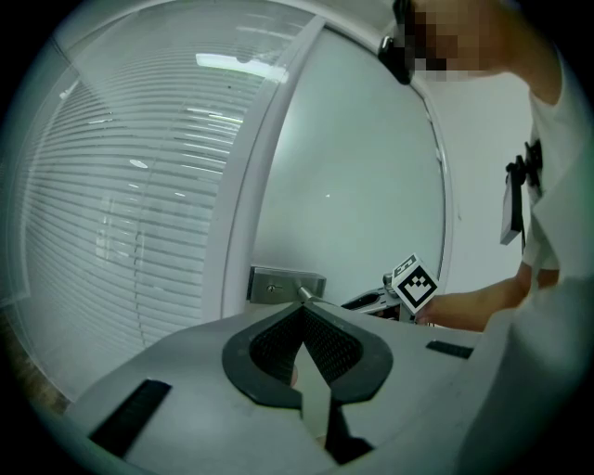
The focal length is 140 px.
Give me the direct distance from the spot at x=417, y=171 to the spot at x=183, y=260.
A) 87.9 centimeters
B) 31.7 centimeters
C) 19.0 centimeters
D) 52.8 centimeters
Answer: A
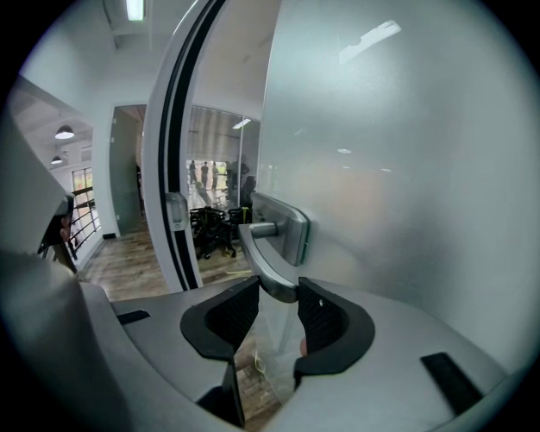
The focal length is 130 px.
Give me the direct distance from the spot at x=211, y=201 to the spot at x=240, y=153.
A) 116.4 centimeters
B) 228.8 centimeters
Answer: A
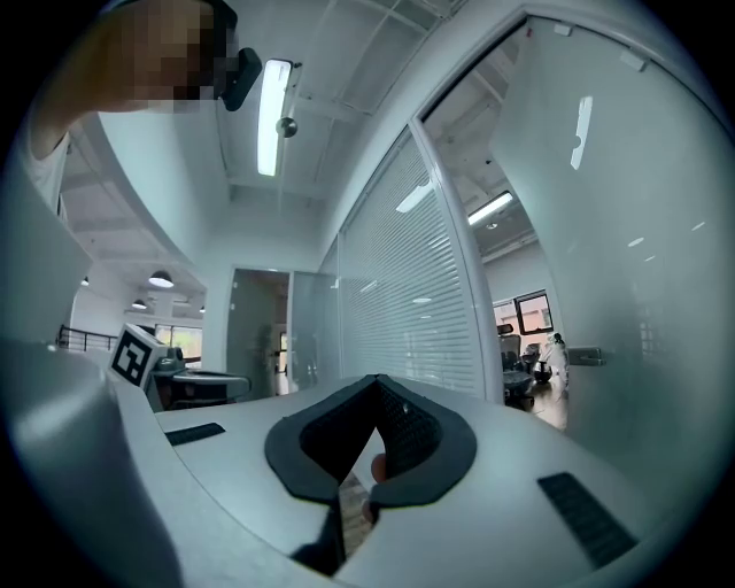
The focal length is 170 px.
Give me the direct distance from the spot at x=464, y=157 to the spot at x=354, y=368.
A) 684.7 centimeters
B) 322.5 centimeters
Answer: B
